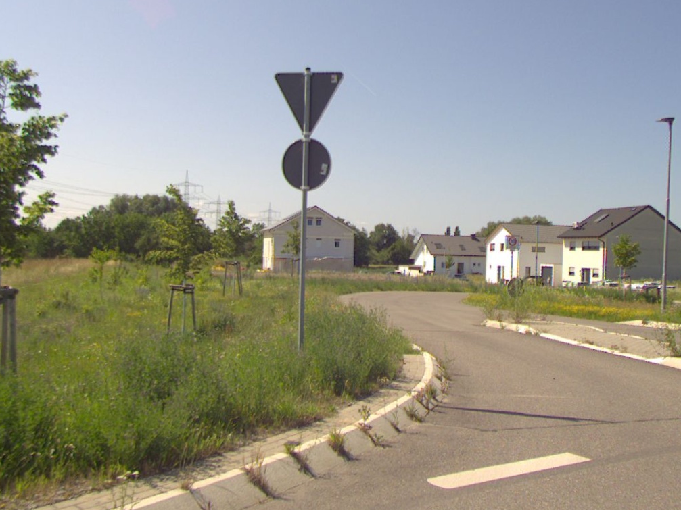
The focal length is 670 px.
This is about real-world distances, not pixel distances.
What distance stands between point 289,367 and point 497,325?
40.0ft

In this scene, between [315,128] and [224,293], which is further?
[224,293]

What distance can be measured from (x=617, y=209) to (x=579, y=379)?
7153cm

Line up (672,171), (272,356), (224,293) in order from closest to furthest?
(272,356) < (672,171) < (224,293)

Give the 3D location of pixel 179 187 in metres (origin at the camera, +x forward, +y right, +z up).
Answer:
(18.99, -4.54, 1.83)

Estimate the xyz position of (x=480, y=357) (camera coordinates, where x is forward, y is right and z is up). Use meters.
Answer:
(11.21, 2.35, -1.65)

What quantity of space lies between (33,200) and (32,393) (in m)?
3.49

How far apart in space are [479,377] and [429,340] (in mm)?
4553

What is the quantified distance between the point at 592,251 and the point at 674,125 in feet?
173

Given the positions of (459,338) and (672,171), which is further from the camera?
(672,171)

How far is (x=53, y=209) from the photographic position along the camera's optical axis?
349 inches

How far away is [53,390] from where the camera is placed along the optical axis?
28.6 ft

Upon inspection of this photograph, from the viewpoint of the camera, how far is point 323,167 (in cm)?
792

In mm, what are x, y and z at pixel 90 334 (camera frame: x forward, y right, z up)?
(19148, -7108, -2195)

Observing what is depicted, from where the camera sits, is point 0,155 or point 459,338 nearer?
point 0,155

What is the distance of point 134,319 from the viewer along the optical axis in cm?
2366

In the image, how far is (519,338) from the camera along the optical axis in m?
14.6

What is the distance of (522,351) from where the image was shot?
12070 mm

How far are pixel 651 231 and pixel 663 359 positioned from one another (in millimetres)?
65651

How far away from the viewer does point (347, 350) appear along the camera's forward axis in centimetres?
729

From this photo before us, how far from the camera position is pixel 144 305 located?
2757cm

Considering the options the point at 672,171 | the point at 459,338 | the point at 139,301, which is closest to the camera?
the point at 459,338

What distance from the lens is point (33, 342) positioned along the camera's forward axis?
16426mm
